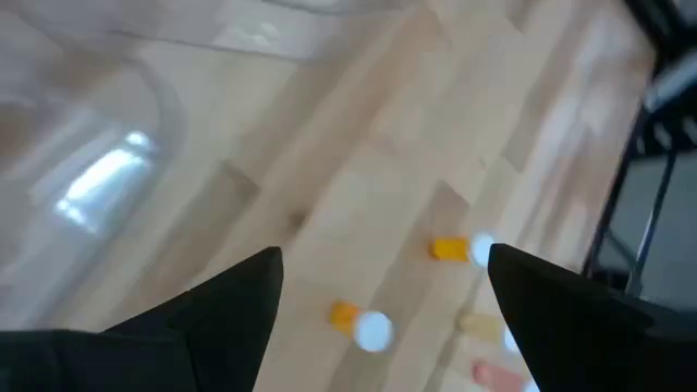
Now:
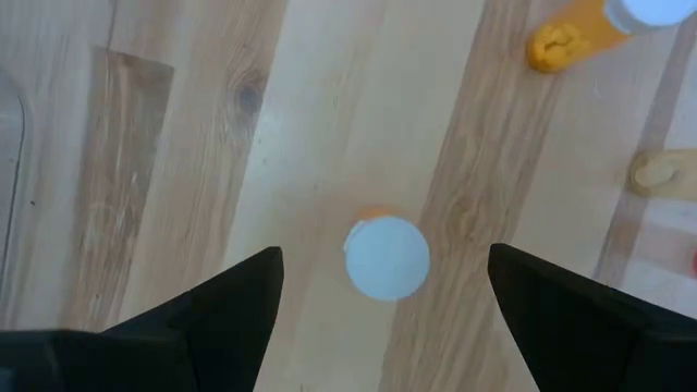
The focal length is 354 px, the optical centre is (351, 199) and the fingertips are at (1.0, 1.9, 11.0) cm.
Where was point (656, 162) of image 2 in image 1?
[468, 317]
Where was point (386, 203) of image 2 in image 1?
[348, 301]
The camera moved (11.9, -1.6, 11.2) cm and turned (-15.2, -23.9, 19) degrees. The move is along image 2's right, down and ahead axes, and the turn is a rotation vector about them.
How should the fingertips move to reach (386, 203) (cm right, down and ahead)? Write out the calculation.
In image 1: (348, 301)
Lens distortion: small
With the camera's turn undone = (348, 301) rotated by (15.2, 23.9, -19) degrees = (520, 179)
Parallax in x = 520 − 386 = 134 px
Pixels from centre = 520 − 351 = 169 px
Depth = (focal length × move right − pixels from centre × move ahead) ÷ parallax = (354 × 11.9 − 169 × 11.2) ÷ 134 = (4212.6 − 1892.8) ÷ 134 = 2319.8 ÷ 134 = 17.3 cm
Right of the camera = (x − centre x) × depth ÷ focal length = (386 − 351) × 17.3 ÷ 354 = 1.7 cm
Down from the camera = (y − centre y) × depth ÷ focal length = (203 − 199) × 17.3 ÷ 354 = 0.2 cm
Offset = (right, down, depth) − fingertips = (1.7, 0.2, 17.3) − (1.0, 1.9, 11.0) = (0.7, -1.7, 6.3) cm
Is that point where the fingertips would close? no
